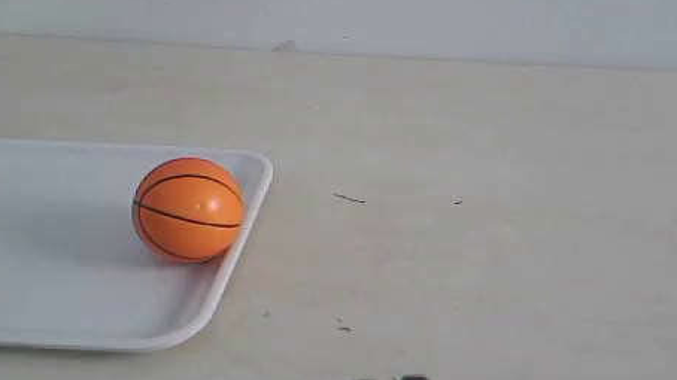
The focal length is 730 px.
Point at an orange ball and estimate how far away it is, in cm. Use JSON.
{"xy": [188, 209], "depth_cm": 39.2}
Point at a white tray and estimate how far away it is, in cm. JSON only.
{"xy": [3, 252], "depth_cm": 43.9}
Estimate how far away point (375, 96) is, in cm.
61.2
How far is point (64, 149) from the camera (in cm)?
53.4
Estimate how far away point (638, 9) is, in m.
0.613
